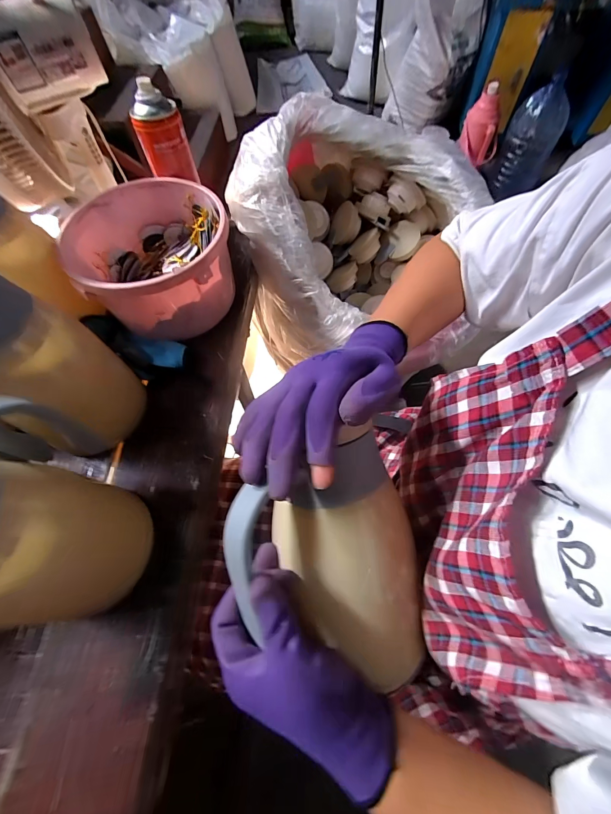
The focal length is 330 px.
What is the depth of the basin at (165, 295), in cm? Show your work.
Edges: (59, 258), (230, 258)
Real size ~ 26.0 cm
Size in the image = 230 - 59 = 171 px
Depth = focal length * real size / size in the image = 330 * 26.0 / 171 = 50.2 cm
